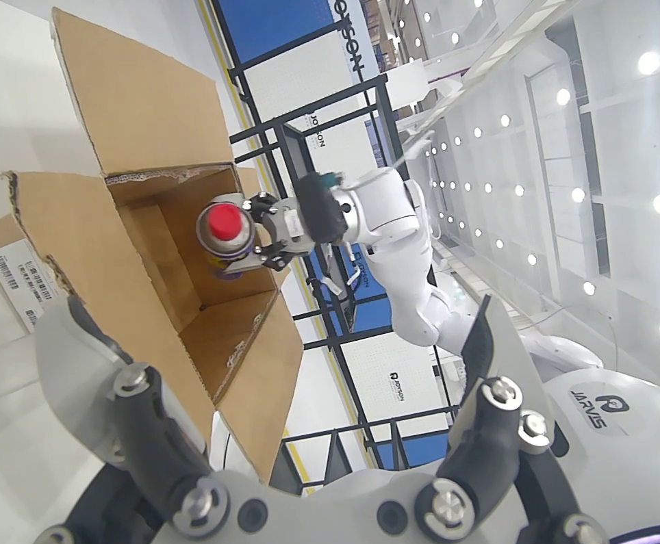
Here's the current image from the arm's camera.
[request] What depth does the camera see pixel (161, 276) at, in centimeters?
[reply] 51.9 centimeters
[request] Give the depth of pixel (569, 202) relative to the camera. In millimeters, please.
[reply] 4544 millimeters
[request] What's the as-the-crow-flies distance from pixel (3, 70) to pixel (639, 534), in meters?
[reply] 0.836 meters
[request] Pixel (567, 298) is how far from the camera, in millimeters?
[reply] 4911 millimeters
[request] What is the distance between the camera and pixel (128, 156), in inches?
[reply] 11.2 inches
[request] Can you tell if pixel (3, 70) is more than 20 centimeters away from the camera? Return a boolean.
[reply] True
